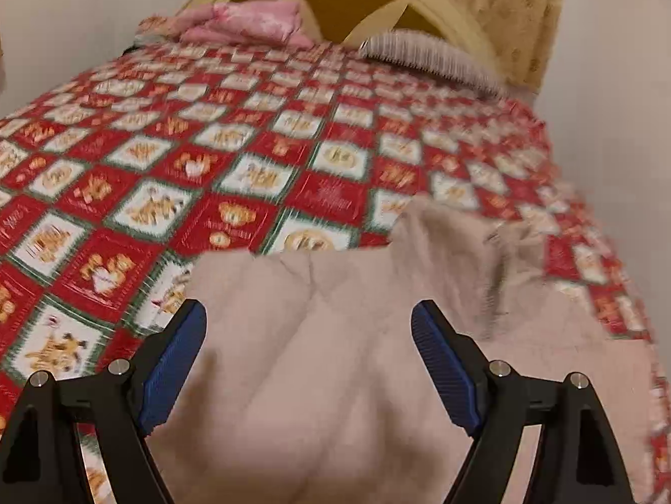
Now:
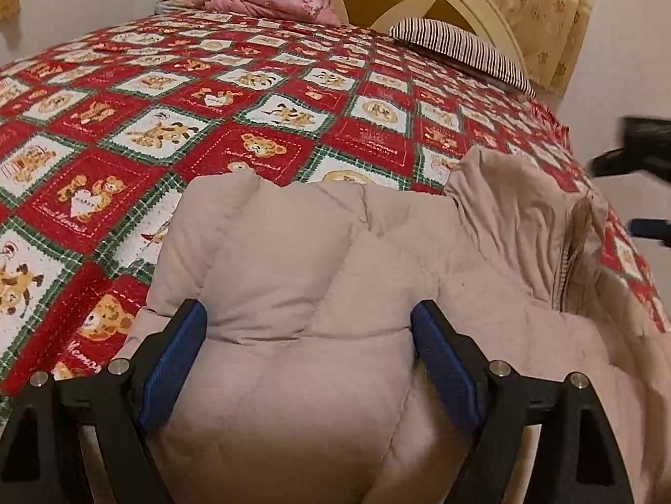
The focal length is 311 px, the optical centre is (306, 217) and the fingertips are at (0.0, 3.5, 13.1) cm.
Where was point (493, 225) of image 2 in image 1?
[427, 270]
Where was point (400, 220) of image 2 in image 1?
[339, 282]
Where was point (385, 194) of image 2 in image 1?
[328, 260]
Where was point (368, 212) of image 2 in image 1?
[313, 278]
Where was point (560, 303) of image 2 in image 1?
[487, 330]
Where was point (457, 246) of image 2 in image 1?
[390, 293]
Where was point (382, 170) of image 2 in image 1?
[335, 225]
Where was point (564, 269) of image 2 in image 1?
[489, 304]
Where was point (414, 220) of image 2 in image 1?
[352, 279]
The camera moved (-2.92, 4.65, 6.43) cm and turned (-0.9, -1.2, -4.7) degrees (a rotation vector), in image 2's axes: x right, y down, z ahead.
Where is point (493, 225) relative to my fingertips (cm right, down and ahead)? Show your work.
Same point in image 1: (427, 270)
Lens distortion: too large to triangulate
Depth ≈ 20.1 cm
Right of the camera ≈ 13.9 cm
Down from the camera ≈ 0.6 cm
Offset = (right, down, depth) − fingertips = (13.9, 0.6, 20.1) − (0.0, 3.5, 13.1) = (13.9, -2.9, 7.0) cm
Between the fingers? no
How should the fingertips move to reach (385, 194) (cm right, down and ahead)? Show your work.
Same point in image 1: (328, 260)
Lens distortion: small
With the camera's turn undone = (328, 260) rotated by (0.9, 1.2, 4.7) degrees = (331, 257)
Parallax in y = 257 − 194 = 63 px
Pixels from centre = 257 − 217 = 40 px
Depth = (focal length × move down − pixels from centre × move ahead) ÷ parallax = (311 × 4.65 − 40 × 6.43) ÷ 63 = (1446.15 − 257.2) ÷ 63 = 1188.95 ÷ 63 = 18.9 cm
Right of the camera = (x − centre x) × depth ÷ focal length = (385 − 306) × 18.9 ÷ 311 = 4.8 cm
Down from the camera = (y − centre y) × depth ÷ focal length = (194 − 217) × 18.9 ÷ 311 = -1.4 cm
Offset = (right, down, depth) − fingertips = (4.8, -1.4, 18.9) − (0.0, 3.5, 13.1) = (4.8, -4.9, 5.8) cm
Between the fingers? no
